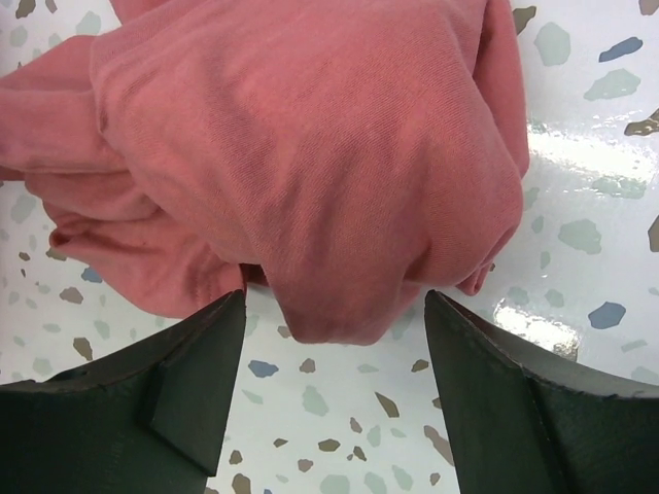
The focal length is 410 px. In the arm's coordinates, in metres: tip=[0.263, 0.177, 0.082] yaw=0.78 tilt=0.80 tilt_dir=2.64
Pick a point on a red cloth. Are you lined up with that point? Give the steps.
Red cloth: at (333, 144)
Spot straight below the gripper: (333, 302)
Gap right in the picture: about 0.007 m
Gap up in the picture: about 0.053 m
Picture right, in the arm's axes = (cos(yaw), sin(yaw)) = (cos(0.78), sin(0.78)) = (0.711, 0.703)
Picture up, in the arm's axes = (-sin(yaw), cos(yaw)) = (-0.703, 0.711)
Move = gap right * picture right + gap up * picture up = 0.007 * (0.711, 0.703) + 0.053 * (-0.703, 0.711) = (-0.032, 0.043) m
New position = tip + move = (0.263, 0.177) + (-0.032, 0.043) = (0.231, 0.220) m
Length of the move = sqrt((-0.032)^2 + 0.043^2) = 0.054 m
Lined up (within 0.02 m)? 0.054 >= 0.02, so no
